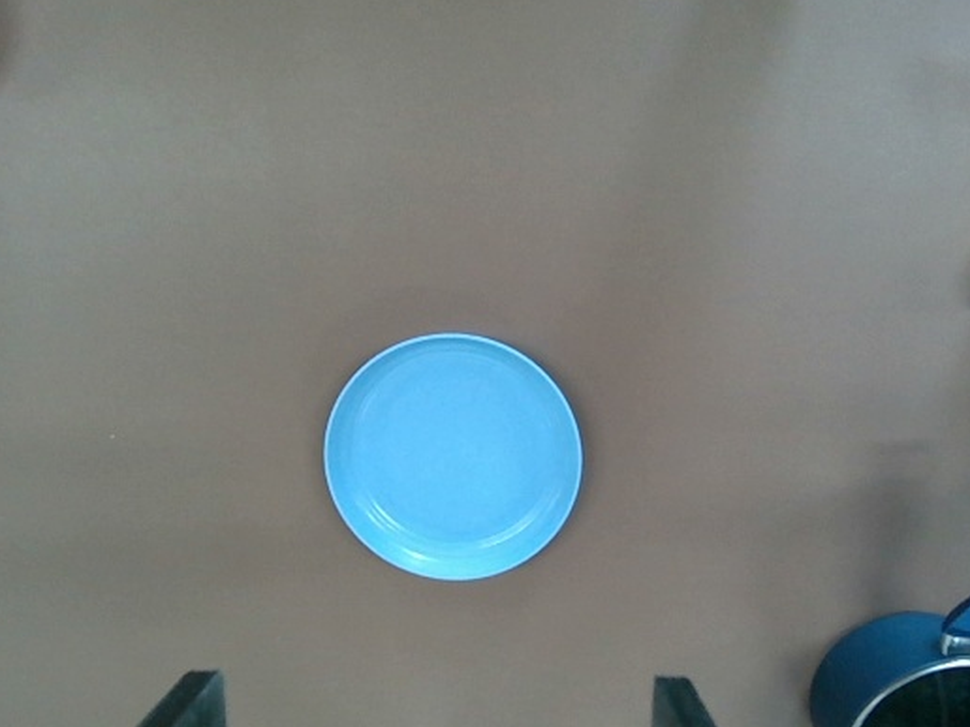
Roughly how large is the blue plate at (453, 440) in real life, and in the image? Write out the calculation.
Actual span ≈ 19.9 cm
Edge pixels: (363, 367), (543, 546)
Apparent span = √((543 − 363)² + (546 − 367)²) = 254 px
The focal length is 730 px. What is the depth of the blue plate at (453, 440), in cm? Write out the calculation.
Distance from the camera = focal length × actual span / apparent span = 730 × 19.9 / 254 = 57.2 cm
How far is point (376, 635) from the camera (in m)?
0.63
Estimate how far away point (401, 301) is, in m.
0.55
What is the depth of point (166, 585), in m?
0.62
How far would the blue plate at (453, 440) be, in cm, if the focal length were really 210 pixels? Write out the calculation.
Distance from the camera = focal length × actual span / apparent span = 210 × 19.9 / 254 = 16.5 cm
